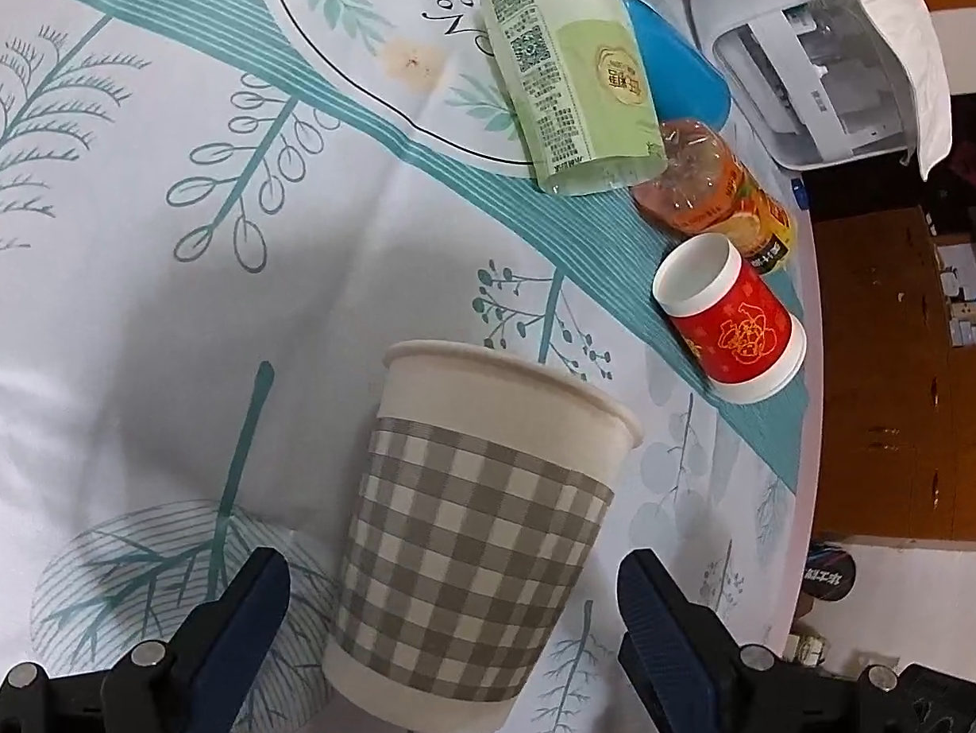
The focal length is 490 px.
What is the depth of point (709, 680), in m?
0.066
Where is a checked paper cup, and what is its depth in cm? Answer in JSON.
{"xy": [496, 456], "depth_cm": 10.0}
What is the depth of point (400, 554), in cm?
10.6
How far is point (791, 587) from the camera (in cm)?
42.3
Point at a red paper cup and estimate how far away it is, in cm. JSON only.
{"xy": [748, 345], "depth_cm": 21.5}
